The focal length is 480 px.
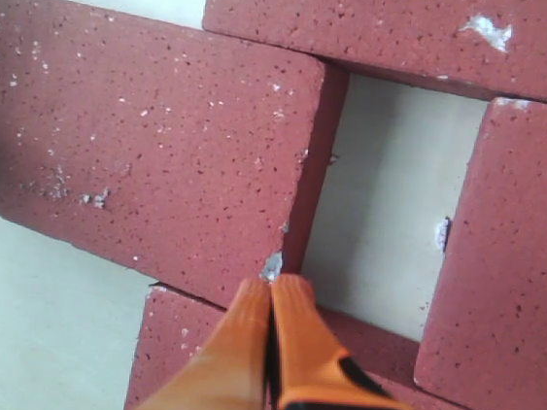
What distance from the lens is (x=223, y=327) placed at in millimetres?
91

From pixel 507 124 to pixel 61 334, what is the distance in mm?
292

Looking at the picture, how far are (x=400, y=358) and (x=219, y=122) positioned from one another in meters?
0.134

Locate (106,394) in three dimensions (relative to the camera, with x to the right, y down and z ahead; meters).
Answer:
(-0.107, 0.121, 0.315)

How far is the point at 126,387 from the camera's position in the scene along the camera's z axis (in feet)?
1.015

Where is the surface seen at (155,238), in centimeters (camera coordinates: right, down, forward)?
(-5.7, 1.6, 23.2)

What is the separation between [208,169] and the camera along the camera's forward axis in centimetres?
22.0

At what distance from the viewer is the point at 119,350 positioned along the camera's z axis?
12.12 inches

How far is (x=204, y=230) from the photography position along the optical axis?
0.223 metres

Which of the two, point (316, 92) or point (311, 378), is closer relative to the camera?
point (311, 378)

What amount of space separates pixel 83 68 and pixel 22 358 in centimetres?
21.5

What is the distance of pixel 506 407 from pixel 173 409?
0.544ft

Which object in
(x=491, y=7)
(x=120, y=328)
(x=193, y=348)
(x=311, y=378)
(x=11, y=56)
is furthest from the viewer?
(x=120, y=328)

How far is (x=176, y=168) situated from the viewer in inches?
8.86

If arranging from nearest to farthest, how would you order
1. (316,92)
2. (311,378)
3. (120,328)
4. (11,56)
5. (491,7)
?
(311,378) < (491,7) < (316,92) < (11,56) < (120,328)

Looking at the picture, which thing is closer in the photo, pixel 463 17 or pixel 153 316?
pixel 463 17

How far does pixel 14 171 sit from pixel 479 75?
0.231 metres

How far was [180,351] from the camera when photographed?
0.232m

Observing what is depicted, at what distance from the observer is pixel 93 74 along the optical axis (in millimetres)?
235

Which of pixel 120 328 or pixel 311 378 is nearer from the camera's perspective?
pixel 311 378

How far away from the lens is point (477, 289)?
0.186 meters

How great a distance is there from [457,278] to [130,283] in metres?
0.196

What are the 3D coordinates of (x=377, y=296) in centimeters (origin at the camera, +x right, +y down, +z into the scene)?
(5.3, 4.7, 24.9)
